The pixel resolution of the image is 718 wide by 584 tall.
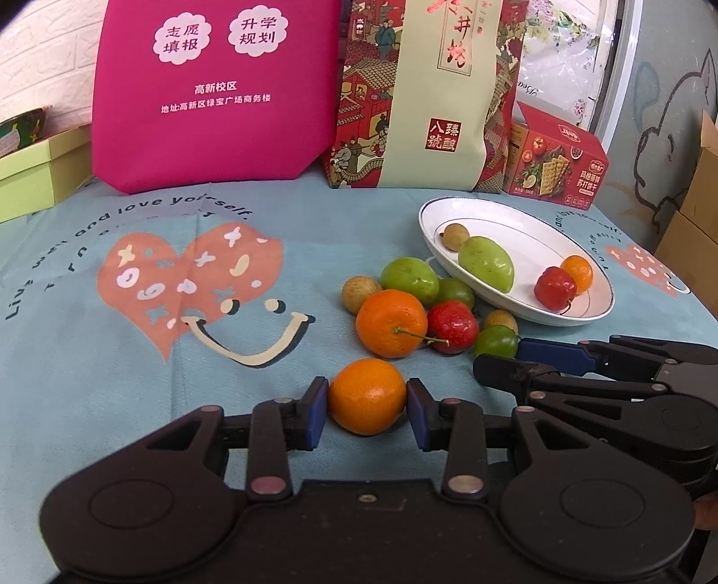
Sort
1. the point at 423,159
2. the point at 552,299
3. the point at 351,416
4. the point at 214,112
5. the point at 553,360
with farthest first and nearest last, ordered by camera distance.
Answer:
the point at 423,159 > the point at 214,112 > the point at 552,299 > the point at 553,360 > the point at 351,416

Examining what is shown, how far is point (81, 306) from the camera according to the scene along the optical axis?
0.170 m

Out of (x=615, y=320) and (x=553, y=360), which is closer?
(x=553, y=360)

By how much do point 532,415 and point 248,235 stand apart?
0.232 m

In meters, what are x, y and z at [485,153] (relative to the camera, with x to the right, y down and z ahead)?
(0.155, -0.202, 0.387)

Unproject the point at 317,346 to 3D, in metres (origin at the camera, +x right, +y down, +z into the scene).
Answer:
(-0.028, 0.022, 0.188)

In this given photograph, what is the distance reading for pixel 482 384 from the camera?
7.28 inches

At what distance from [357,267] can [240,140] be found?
8.67 inches

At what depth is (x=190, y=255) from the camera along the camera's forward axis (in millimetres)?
228

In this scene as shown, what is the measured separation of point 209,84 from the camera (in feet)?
0.914

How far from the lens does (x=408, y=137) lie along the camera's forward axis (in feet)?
1.152

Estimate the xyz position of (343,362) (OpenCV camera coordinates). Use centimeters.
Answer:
(-1.3, 3.0, 18.2)

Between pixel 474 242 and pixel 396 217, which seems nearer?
pixel 474 242

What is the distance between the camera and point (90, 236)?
226 millimetres

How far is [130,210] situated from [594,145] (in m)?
0.710

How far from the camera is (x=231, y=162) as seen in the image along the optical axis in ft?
1.097

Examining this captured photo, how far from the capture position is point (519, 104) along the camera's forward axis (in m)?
0.399

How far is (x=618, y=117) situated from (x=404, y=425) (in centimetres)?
88.3

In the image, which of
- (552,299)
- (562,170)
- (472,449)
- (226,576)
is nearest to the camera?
(226,576)

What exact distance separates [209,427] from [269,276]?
0.159m

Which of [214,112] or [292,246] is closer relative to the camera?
[292,246]

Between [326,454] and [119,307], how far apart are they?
0.543ft

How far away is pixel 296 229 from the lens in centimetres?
28.4
